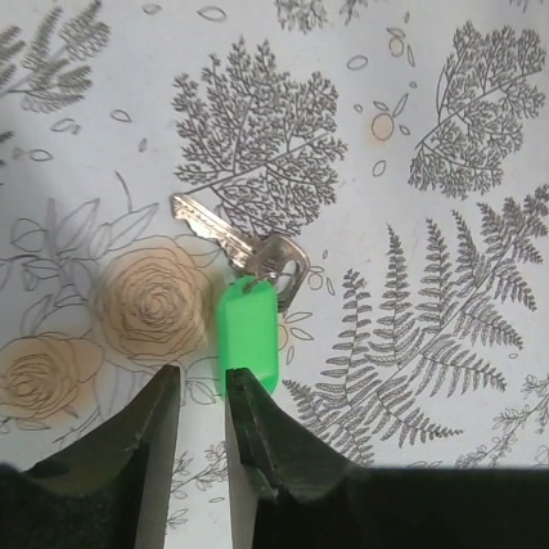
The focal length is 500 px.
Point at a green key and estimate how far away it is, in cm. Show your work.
Pixel: (247, 311)
Endpoints: (219, 336), (277, 334)
Apparent size = √((277 - 219)² + (336 - 334)²) = 58 px
Real size ≈ 1.9 cm
Distance from the camera = focal length × real size / apparent size = 500 × 1.9 / 58 = 16.4 cm
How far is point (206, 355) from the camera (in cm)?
16.5
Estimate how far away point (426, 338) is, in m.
0.199
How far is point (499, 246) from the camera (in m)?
0.203
